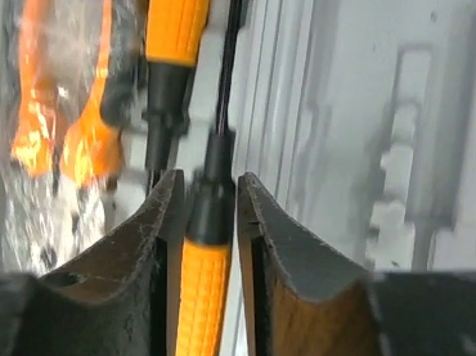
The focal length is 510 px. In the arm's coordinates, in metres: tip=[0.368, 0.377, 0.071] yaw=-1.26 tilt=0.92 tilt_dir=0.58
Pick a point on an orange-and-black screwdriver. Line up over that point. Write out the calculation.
Orange-and-black screwdriver: pixel (206, 255)
Where the gripper would land: (241, 172)
Error right in the image ≈ -0.013 m
Error up in the image ≈ -0.031 m
Image right, in the arm's axes = (cos(yaw), sin(yaw)) = (cos(-1.26), sin(-1.26)) = (0.306, -0.952)
Image up, in the arm's axes = (-sin(yaw), cos(yaw)) = (0.952, 0.306)
Move = error right * image right + error up * image up = -0.013 * (0.306, -0.952) + (-0.031) * (0.952, 0.306) = (-0.033, 0.003) m
New position = tip + move = (0.368, 0.377) + (-0.033, 0.003) = (0.335, 0.380) m
Length of the move = sqrt((-0.033)^2 + 0.003^2) = 0.033 m
Already lined up (within 0.02 m)? 0.033 >= 0.02, so no
